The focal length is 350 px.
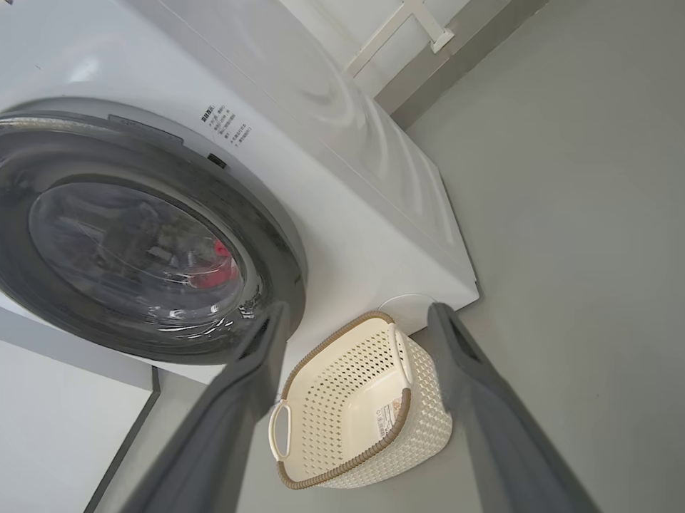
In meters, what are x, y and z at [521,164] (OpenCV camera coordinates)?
(0.350, -0.179, 0.676)

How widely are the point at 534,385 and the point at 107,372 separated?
1.601m

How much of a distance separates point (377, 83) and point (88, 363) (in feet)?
5.061

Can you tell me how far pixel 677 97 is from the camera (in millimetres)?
493

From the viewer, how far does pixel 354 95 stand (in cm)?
65.6

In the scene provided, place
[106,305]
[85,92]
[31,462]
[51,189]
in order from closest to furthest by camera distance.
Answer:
[85,92] → [51,189] → [106,305] → [31,462]

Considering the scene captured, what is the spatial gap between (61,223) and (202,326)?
0.254 metres

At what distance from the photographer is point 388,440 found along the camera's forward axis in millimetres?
413

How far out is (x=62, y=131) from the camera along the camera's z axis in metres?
0.324

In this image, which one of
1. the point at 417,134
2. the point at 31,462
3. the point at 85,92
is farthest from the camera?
the point at 31,462

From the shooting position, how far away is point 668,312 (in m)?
0.381

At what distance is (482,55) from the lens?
3.274 feet

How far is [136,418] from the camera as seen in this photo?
1597 mm

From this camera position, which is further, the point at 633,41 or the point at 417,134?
the point at 417,134

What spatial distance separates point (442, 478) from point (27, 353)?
149.5 centimetres

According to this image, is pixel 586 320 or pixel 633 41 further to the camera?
pixel 633 41

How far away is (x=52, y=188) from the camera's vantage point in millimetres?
407

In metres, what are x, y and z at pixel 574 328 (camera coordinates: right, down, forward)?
(0.303, 0.095, 0.451)

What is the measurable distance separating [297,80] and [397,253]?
28.0 centimetres

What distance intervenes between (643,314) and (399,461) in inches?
13.90

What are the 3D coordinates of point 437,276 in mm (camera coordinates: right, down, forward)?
(145, 31, 532)

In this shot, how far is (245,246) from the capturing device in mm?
433

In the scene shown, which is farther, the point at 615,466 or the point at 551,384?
the point at 551,384
